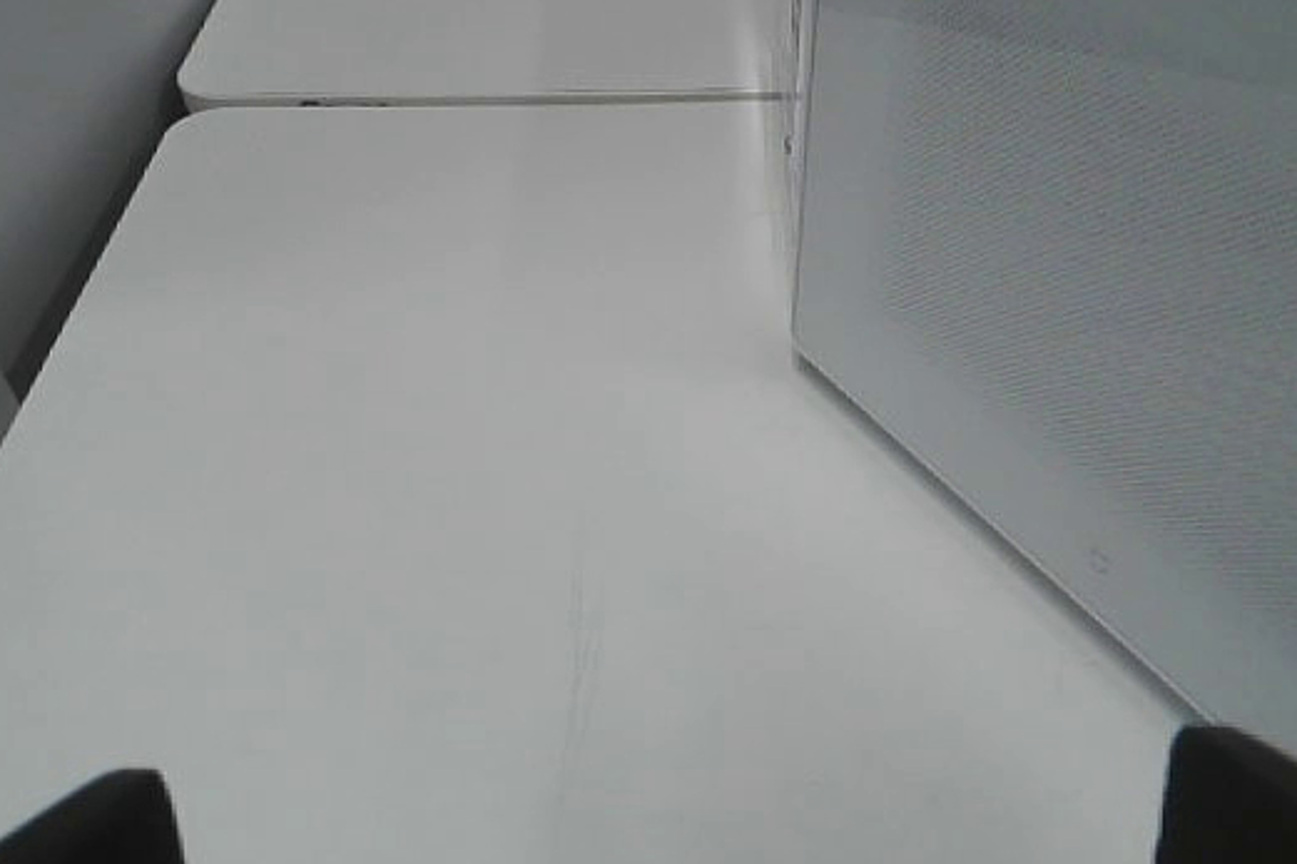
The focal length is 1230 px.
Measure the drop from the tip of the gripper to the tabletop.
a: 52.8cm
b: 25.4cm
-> b
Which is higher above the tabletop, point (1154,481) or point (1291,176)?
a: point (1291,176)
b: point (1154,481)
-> a
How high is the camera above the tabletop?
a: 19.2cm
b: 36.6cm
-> b
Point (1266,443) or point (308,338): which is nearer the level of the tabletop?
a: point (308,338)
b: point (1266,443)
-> a
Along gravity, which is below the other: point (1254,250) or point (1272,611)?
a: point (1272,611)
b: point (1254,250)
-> a
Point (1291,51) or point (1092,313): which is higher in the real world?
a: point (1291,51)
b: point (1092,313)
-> a
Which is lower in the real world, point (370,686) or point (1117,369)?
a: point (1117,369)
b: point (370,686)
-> b
